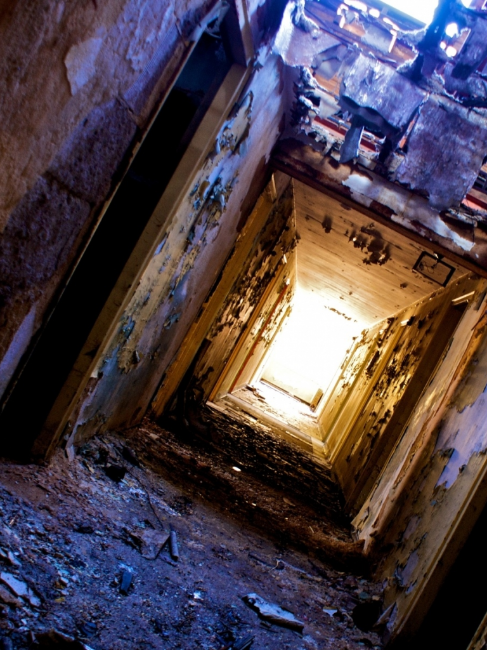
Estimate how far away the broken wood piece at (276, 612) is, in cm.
238.5
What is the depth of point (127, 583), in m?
2.05
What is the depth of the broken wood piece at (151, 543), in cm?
249.4
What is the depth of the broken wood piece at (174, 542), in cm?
258.2
